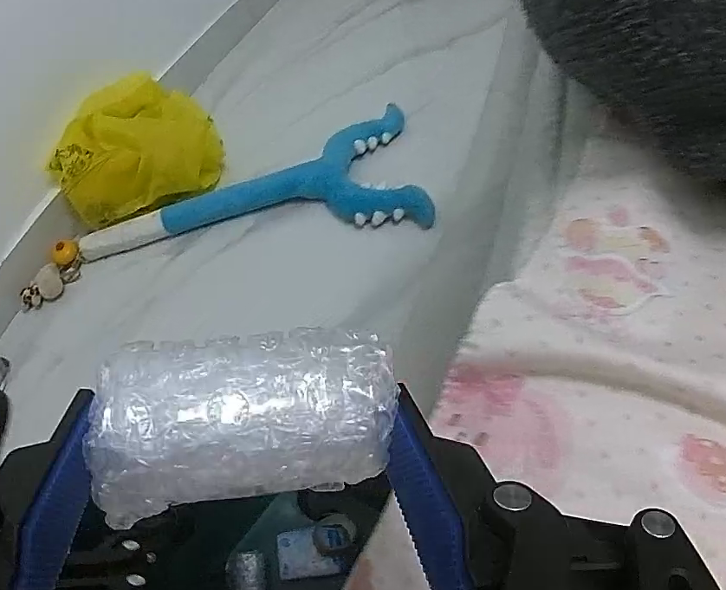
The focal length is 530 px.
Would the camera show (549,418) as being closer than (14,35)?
Yes

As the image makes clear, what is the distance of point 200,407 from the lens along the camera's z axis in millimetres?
98

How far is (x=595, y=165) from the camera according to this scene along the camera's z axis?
0.799ft

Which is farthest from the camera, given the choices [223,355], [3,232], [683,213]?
[3,232]

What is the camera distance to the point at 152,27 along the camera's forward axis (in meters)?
1.01

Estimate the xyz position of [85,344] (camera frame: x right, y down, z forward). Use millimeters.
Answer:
(-456, 89, 798)

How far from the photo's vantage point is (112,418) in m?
0.09

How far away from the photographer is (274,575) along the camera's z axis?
1.805ft

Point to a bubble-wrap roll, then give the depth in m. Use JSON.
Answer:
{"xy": [236, 424], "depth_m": 0.099}

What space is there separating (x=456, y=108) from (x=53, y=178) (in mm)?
791

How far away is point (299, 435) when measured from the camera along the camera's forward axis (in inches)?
3.97

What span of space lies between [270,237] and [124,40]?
1.856 feet

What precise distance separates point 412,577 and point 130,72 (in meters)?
1.13

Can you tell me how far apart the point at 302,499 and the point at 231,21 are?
117.9cm

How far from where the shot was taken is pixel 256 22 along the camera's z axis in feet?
4.35

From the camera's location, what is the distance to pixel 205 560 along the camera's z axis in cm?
53.9

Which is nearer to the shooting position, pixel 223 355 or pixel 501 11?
pixel 223 355

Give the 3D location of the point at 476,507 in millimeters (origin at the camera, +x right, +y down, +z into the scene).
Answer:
(20, 34, 80)
